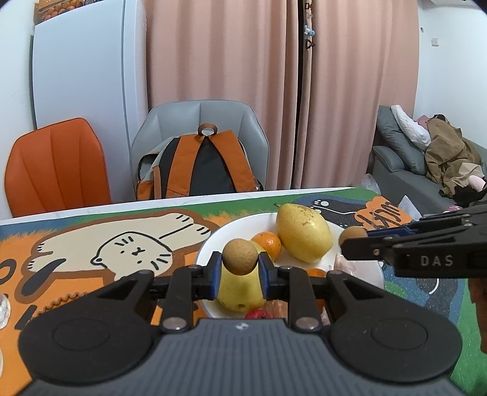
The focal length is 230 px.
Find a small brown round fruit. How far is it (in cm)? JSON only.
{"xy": [239, 256], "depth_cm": 14.6}
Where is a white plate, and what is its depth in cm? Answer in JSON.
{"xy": [210, 244], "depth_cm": 25.3}
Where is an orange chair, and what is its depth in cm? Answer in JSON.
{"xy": [58, 164], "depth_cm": 69.9}
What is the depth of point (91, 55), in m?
0.640
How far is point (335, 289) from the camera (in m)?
0.081
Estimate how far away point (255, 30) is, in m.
1.131
